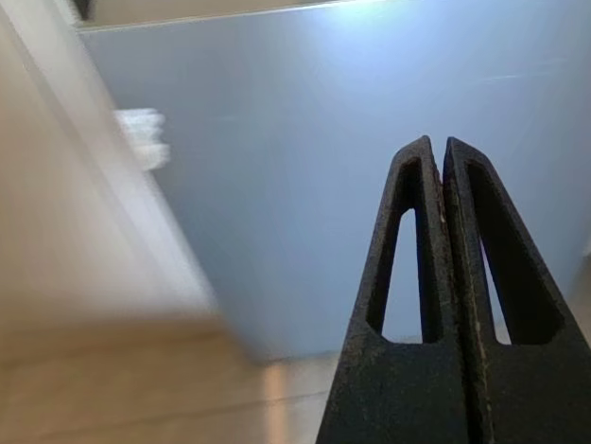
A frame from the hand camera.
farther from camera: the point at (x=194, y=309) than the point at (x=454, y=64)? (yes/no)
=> yes
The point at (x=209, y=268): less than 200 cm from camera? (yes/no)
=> yes
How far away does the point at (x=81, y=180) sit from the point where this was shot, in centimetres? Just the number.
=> 87.1
